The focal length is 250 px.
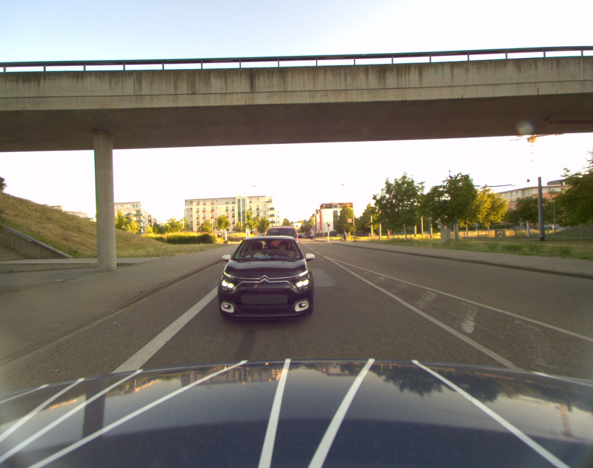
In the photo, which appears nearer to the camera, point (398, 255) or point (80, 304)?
point (80, 304)

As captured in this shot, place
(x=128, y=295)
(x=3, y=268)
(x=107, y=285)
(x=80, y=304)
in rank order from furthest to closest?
(x=3, y=268)
(x=107, y=285)
(x=128, y=295)
(x=80, y=304)

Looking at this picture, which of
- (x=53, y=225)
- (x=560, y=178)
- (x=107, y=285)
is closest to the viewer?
(x=107, y=285)

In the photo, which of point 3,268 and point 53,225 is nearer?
point 3,268

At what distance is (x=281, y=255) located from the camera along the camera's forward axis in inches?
225

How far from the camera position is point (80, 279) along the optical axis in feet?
28.2

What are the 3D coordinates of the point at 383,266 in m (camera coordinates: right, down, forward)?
(3.99, 1.50, 11.42)

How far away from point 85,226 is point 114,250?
689 inches

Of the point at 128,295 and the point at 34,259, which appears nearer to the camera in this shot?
the point at 128,295

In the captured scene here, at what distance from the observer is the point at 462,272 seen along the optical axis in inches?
386

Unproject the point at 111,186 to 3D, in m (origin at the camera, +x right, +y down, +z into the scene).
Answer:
(-7.40, -1.89, 9.67)

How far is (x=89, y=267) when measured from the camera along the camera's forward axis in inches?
432

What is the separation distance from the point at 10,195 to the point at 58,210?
123 inches

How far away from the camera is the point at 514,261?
474 inches

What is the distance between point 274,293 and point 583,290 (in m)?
8.39

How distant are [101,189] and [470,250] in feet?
67.1

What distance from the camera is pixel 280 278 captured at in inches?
165

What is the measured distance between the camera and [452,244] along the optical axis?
20592 mm

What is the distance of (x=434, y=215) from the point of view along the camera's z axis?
68.4ft

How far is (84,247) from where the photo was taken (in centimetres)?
1697

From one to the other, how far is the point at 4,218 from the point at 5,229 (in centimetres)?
53

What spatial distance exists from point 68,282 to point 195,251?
11437mm

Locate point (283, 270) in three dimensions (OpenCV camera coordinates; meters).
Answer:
(-0.25, 0.67, 4.54)
